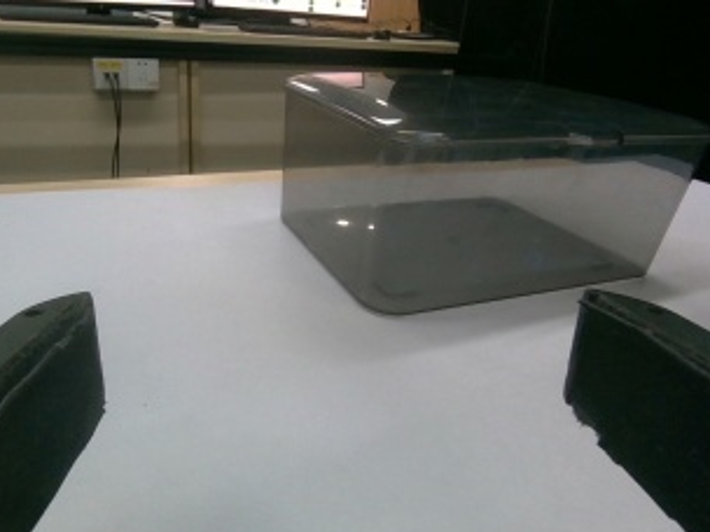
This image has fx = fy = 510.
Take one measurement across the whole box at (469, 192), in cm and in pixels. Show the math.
Physical size ≈ 25.5 cm
Edge pixels: (283, 192), (685, 192)
Size in pixels = 685 − 283 = 402 px
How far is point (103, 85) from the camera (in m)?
1.335
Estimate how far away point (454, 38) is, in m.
1.904
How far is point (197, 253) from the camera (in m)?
0.334
